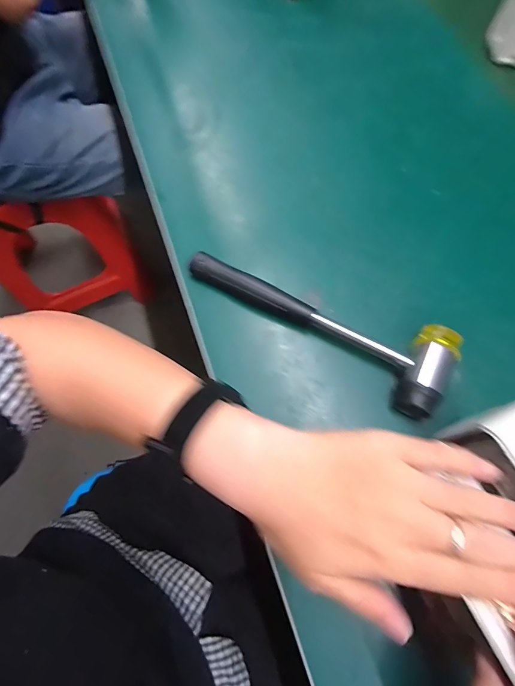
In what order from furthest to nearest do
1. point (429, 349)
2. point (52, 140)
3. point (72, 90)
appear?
1. point (72, 90)
2. point (52, 140)
3. point (429, 349)

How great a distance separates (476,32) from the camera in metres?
0.515

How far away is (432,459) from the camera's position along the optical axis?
0.670ft

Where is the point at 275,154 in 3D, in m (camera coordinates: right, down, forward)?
(0.022, -0.233, 0.455)

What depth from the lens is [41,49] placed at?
27.28 inches

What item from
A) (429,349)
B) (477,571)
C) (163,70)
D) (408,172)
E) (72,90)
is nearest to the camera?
(477,571)

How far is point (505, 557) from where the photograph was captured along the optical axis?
0.185m

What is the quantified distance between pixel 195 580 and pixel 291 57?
2.037 ft

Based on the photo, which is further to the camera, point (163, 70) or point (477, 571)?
point (163, 70)

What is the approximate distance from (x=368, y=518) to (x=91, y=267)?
1.148 m

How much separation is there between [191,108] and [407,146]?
27.4 cm

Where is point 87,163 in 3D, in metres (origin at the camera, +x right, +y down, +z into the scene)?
(-0.308, -0.326, 0.668)

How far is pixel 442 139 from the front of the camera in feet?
1.464

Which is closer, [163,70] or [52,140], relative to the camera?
[163,70]

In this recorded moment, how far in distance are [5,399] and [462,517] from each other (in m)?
0.263

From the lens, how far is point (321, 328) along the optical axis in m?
0.342

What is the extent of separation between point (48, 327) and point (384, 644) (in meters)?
0.338

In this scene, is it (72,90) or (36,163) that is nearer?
(36,163)

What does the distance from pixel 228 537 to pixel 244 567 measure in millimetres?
42

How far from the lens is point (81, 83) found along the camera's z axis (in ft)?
2.409

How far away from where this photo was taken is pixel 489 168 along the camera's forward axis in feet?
1.423

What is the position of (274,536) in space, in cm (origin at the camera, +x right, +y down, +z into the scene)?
(0.9, 10.4, 19.8)

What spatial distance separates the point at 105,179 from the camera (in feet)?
2.282
